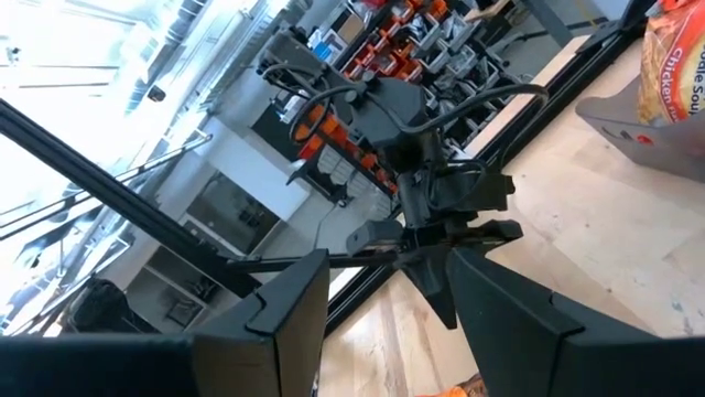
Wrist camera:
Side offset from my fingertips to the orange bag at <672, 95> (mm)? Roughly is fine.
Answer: right: 265
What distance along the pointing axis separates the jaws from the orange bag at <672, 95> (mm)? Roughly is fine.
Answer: 223
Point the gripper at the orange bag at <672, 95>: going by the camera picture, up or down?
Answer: up
